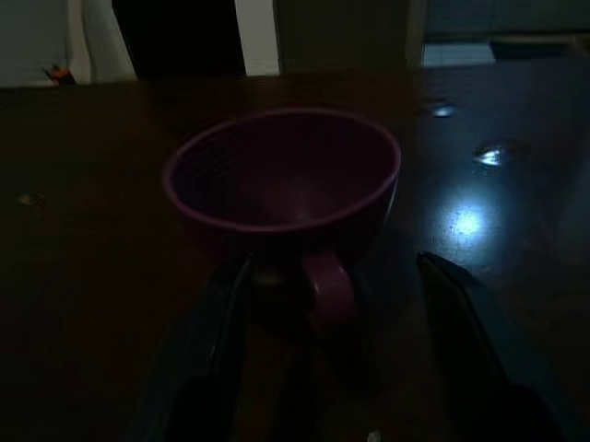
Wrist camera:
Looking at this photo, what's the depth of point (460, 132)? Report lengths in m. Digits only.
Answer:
0.277
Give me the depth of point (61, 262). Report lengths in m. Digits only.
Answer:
0.203
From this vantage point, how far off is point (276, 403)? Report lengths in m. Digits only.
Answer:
0.129
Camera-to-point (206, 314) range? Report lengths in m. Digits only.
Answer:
0.077
